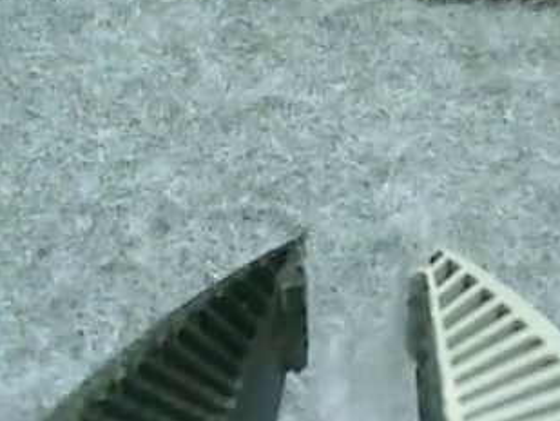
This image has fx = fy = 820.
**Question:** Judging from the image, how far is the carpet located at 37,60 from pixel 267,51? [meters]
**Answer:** 0.055 m

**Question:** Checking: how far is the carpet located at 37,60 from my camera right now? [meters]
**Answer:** 0.195 m

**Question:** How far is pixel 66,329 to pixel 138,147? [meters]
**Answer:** 0.041 m

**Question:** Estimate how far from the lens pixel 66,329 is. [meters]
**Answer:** 0.179 m

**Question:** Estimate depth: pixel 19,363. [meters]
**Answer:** 0.180 m

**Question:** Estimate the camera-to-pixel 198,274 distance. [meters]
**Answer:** 0.175 m

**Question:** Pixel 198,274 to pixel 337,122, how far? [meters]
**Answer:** 0.044 m

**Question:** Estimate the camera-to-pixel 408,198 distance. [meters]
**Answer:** 0.169 m

